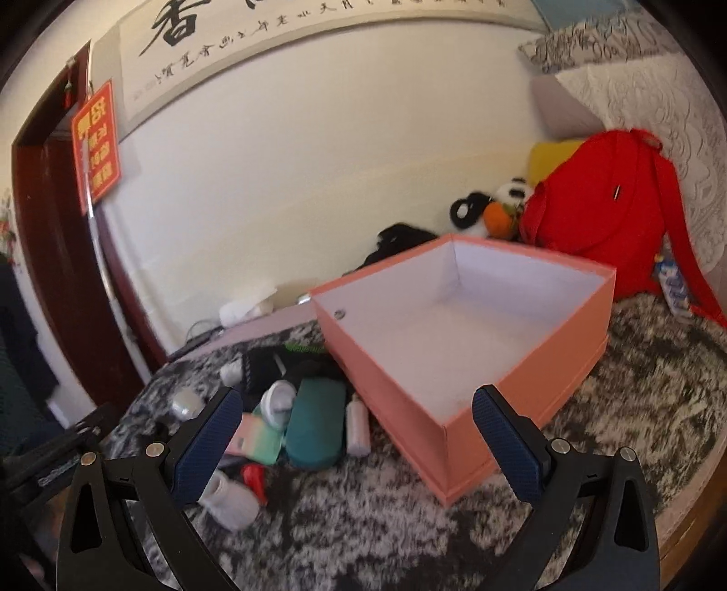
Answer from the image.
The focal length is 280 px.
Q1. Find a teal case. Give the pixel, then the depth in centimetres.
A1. <314, 420>, 31 centimeters

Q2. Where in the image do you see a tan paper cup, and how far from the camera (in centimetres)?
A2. There isn't a tan paper cup in this view.

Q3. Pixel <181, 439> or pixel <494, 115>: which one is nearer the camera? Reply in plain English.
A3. Going with pixel <181, 439>.

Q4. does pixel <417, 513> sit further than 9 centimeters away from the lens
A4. Yes

